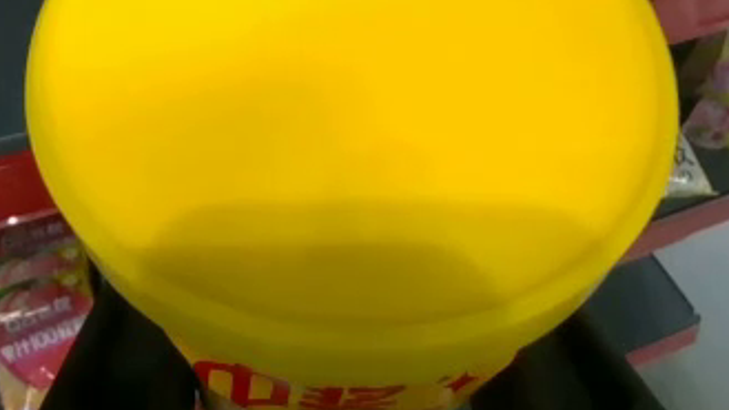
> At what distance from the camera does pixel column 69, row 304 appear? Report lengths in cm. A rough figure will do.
approximately 71 centimeters
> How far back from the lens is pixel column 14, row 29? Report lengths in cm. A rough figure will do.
approximately 42 centimeters
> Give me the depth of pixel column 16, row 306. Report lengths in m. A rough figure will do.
approximately 0.70 meters
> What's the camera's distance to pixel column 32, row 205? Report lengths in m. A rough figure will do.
approximately 0.37 meters
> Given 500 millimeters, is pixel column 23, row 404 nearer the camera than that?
no
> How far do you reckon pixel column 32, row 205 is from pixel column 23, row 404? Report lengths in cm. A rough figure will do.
approximately 39 centimeters
